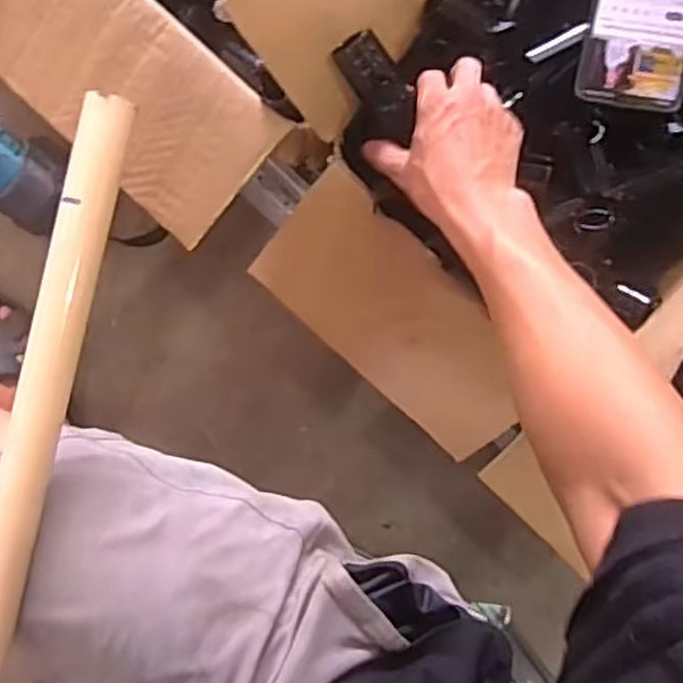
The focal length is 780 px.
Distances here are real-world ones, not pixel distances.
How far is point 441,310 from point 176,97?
277 millimetres

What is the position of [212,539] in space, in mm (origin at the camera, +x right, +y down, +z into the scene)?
(-77, 118, 453)

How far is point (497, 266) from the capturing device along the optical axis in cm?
48.8

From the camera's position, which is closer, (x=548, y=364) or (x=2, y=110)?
(x=548, y=364)

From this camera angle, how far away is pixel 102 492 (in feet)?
1.430

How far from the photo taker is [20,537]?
404mm

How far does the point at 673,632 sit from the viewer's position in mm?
280

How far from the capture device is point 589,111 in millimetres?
609

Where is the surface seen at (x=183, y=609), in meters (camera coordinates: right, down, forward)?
(-0.091, 0.153, 0.431)

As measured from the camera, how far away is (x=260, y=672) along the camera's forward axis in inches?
17.07

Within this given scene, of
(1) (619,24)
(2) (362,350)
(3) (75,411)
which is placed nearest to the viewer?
(1) (619,24)

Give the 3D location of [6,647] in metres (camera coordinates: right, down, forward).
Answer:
(-0.181, 0.165, 0.398)

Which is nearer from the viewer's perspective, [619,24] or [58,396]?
[58,396]

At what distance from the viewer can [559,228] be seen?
62.2cm

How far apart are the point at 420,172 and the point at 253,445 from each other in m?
0.458

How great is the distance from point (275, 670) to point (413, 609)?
4.03 inches

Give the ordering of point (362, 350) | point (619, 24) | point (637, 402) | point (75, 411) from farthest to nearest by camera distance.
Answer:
1. point (75, 411)
2. point (362, 350)
3. point (619, 24)
4. point (637, 402)

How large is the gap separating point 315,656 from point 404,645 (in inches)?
2.32

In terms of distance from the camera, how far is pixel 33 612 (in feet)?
1.362

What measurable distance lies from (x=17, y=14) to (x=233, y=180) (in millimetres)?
224

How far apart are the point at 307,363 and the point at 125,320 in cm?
21.8

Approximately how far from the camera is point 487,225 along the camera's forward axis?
19.96 inches

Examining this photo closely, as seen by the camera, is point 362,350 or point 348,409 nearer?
point 362,350
